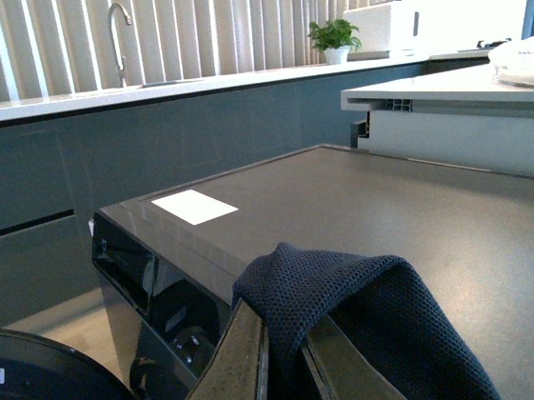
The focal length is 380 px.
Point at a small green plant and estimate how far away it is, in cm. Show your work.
Location: (334, 35)
Opposite edges: (333, 21), (335, 48)
Apparent span = √((335 − 333)² + (48 − 21)²) = 27 px
True span ≈ 16.0 cm
Distance = focal length × true span ÷ apparent span = 380 × 16.0 ÷ 27 = 225.2 cm
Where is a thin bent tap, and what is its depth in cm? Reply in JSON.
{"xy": [113, 5], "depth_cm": 178.5}
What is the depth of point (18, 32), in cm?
158.7
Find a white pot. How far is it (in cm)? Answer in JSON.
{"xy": [336, 56], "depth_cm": 242.1}
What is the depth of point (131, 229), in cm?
48.3
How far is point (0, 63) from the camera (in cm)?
156.3
